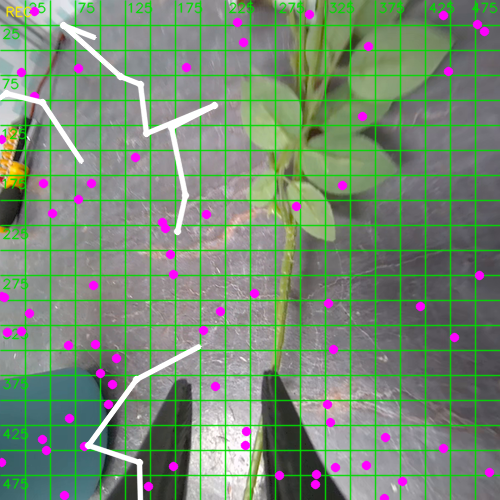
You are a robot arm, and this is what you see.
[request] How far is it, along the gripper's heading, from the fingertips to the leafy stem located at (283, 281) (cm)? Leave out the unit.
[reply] 6.3
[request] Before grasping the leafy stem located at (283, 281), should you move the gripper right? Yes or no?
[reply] Yes
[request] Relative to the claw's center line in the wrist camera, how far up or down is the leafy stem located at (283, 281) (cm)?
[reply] 0.3 up
